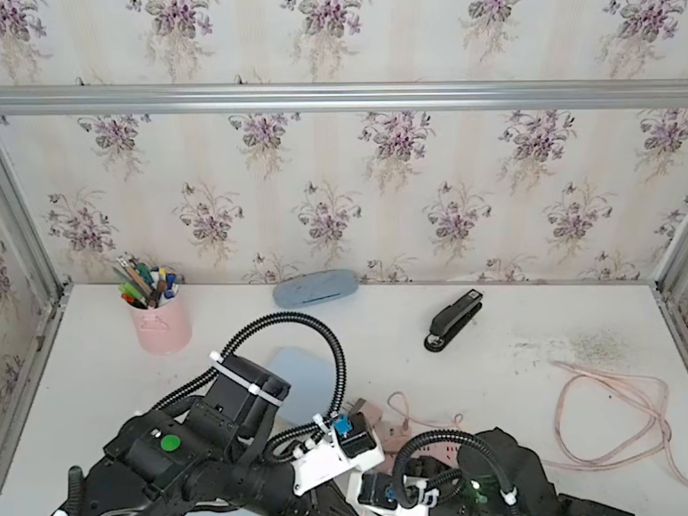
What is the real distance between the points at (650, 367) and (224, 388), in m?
0.82
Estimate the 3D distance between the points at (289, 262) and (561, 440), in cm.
57.7
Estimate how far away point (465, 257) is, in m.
1.23
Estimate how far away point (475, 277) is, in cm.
125.3
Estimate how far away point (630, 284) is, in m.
1.26
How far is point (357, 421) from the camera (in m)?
0.60
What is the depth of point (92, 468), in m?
0.50
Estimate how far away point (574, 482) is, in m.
0.97
